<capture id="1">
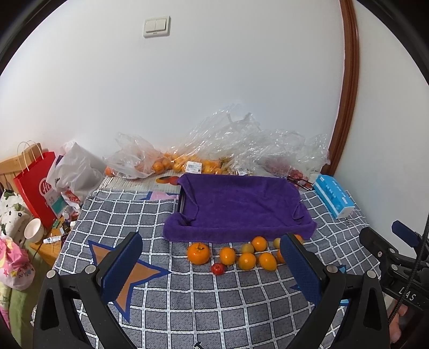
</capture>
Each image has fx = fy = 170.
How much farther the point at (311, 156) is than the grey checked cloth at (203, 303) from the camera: 33.6 cm.
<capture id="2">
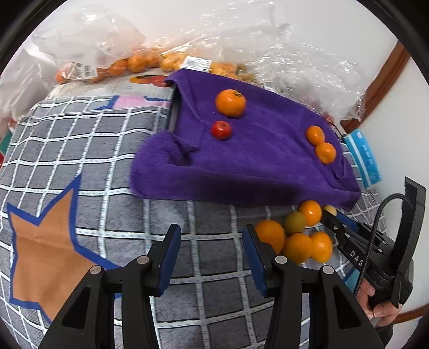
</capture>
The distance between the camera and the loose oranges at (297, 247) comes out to 13.9 cm.
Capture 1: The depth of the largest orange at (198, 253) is 28.0 cm.
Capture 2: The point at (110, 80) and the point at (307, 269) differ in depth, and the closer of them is the point at (307, 269).
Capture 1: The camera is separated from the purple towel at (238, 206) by 42.8 cm.
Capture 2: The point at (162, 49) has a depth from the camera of 24.9 cm.
